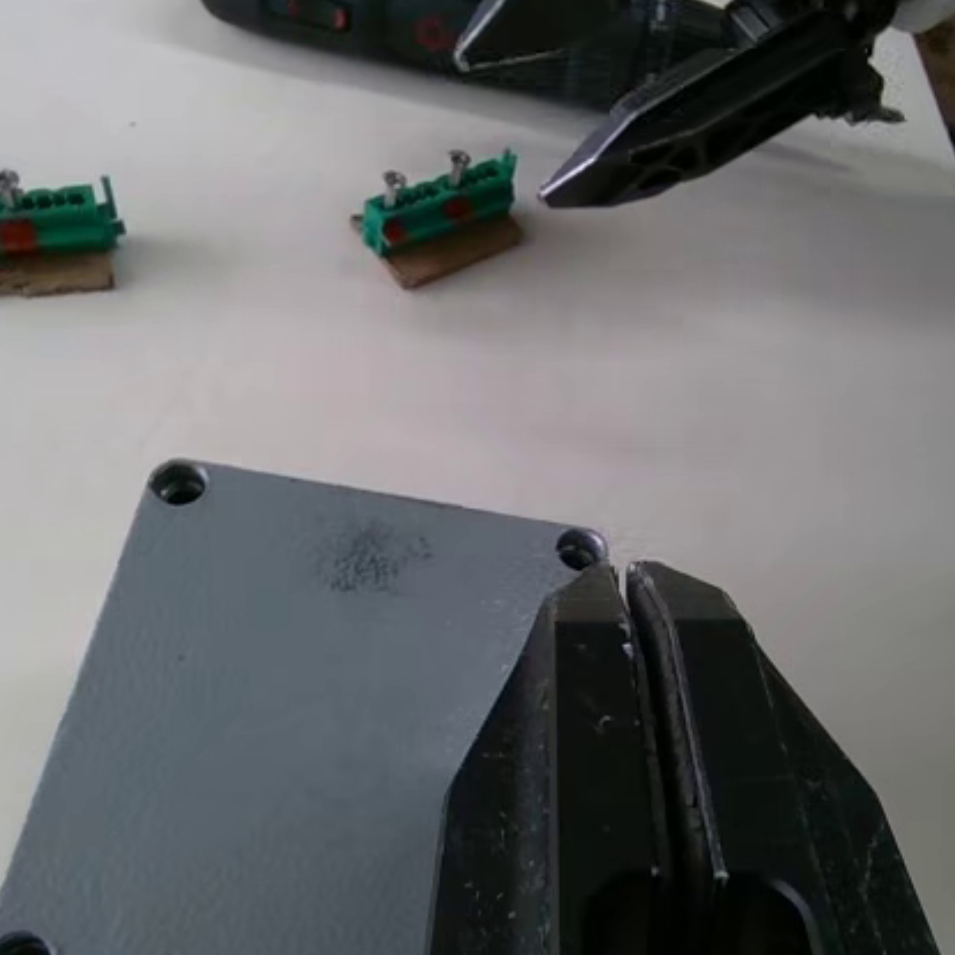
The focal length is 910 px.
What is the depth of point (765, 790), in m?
0.063
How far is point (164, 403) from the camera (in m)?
0.211
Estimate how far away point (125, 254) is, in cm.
23.2
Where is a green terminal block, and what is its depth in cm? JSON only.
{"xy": [410, 215], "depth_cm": 23.9}
